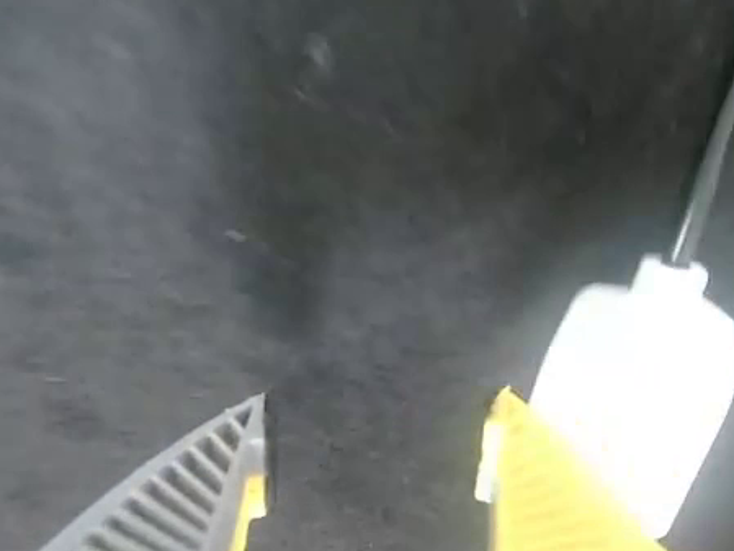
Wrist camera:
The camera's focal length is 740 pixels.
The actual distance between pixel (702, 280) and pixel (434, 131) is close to 59 millimeters.
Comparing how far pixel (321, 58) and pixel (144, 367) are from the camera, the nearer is pixel (321, 58).
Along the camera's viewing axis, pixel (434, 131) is 116 millimeters out.
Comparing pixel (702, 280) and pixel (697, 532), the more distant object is pixel (697, 532).
